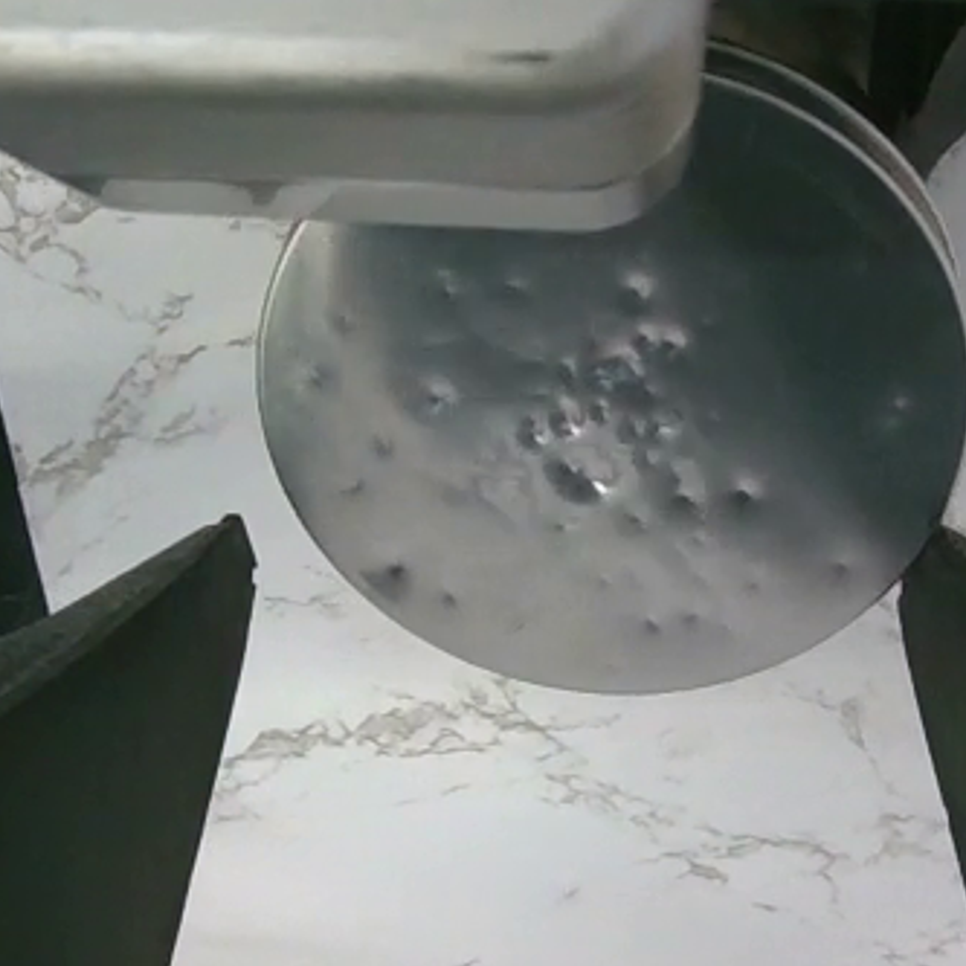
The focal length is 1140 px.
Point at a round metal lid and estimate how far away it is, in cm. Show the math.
Pixel: (636, 456)
Edge pixels: (318, 538), (951, 269)
Size in the image = √((951 − 318)² + (538 − 269)²) = 688 px
Actual size ≈ 8.1 cm
Depth = focal length × actual size / size in the image = 1140 × 8.1 / 688 = 13.4 cm
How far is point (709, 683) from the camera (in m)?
0.147
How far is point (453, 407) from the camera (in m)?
0.133
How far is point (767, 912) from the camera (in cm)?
31.8
